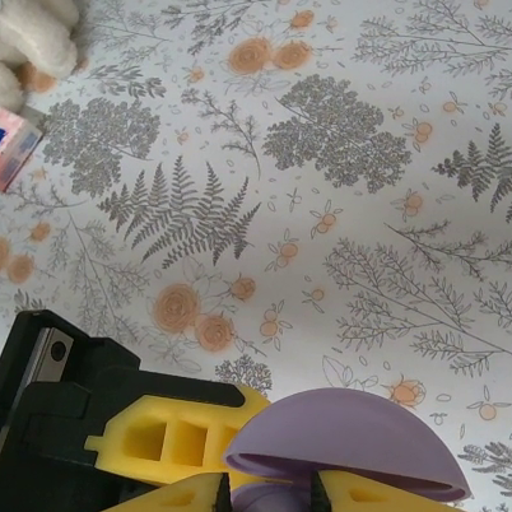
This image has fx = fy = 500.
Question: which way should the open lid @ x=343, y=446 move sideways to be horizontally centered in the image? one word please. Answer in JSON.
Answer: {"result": "left"}

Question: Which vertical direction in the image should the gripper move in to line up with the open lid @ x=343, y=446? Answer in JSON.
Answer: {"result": "up"}

